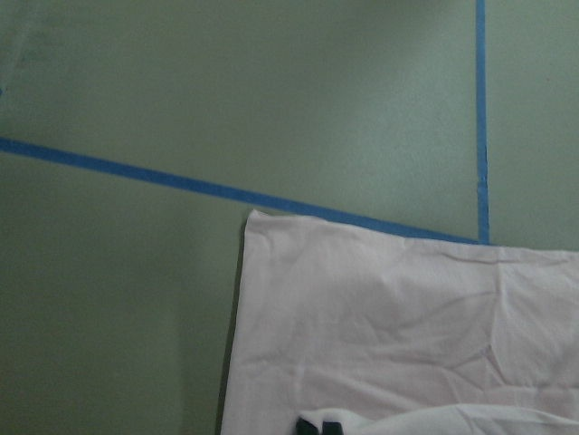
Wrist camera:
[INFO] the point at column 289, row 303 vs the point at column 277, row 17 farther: point at column 277, row 17
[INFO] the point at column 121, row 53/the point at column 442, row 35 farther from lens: point at column 442, row 35
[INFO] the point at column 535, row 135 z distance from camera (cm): 39.2
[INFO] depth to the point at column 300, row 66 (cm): 37.1
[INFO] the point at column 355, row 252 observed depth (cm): 32.5
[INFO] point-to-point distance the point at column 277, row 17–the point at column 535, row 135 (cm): 26.3
